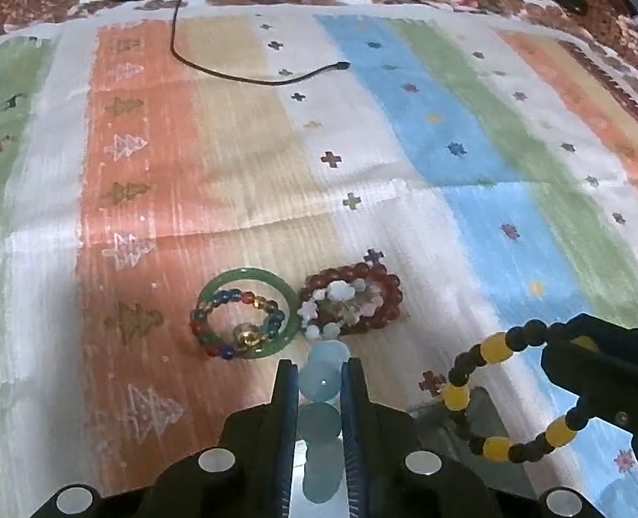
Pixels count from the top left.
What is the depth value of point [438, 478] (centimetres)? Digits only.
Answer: 7.3
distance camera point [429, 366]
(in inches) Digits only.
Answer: 12.4
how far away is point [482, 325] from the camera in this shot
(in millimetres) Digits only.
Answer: 339
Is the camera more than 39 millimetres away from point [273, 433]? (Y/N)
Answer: Y
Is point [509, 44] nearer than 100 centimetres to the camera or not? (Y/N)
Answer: Y
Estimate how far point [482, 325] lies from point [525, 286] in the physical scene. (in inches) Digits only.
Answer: 2.6
